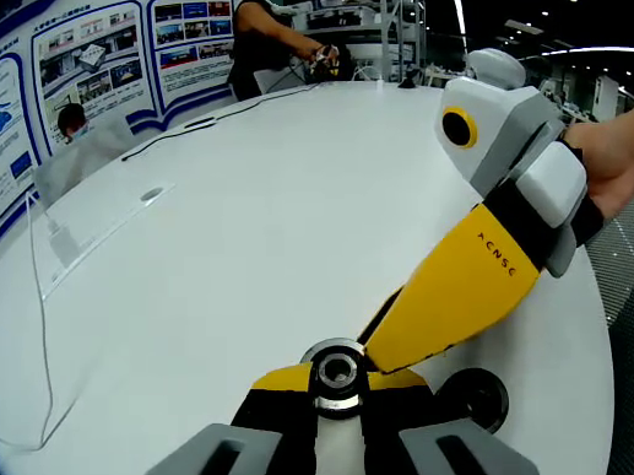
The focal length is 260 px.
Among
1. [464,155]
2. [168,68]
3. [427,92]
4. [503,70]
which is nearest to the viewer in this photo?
[503,70]

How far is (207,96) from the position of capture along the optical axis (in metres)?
2.065

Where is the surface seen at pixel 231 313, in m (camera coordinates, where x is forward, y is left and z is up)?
(0.176, 0.063, -0.055)

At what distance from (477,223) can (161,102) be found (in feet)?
7.872

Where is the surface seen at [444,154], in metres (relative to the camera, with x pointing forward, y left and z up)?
(0.375, -0.208, 0.139)

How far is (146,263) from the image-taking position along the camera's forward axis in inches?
9.06

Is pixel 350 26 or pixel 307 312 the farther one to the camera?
pixel 350 26

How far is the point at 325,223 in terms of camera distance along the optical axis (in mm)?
249

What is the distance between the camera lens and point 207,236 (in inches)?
10.01

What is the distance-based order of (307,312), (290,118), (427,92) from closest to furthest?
1. (307,312)
2. (290,118)
3. (427,92)

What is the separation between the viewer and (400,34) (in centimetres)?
207.0

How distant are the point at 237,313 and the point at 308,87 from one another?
141.5cm

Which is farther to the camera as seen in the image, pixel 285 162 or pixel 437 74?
pixel 437 74

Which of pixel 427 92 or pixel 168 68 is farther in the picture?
pixel 168 68

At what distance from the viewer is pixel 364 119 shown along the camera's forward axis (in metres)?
0.565

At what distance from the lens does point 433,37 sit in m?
4.432

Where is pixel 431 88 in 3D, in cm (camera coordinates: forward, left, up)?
(117.3, -62.0, 83.5)

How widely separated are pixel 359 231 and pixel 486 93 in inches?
6.29

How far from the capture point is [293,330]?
16.2 centimetres

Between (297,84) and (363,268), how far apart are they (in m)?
1.628

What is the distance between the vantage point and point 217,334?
16.3 cm

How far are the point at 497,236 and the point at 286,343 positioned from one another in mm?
135

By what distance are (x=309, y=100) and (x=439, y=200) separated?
799mm
